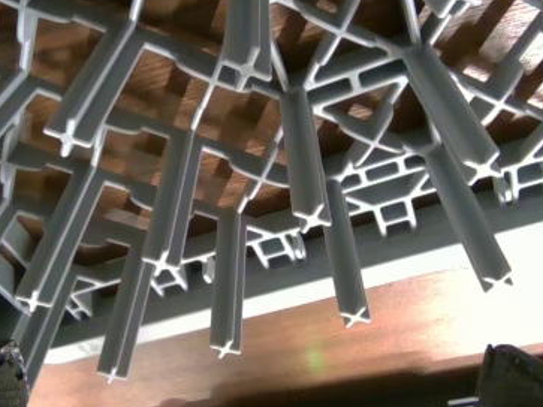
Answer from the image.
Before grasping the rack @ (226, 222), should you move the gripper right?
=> No.
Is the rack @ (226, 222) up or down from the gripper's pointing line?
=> Down.
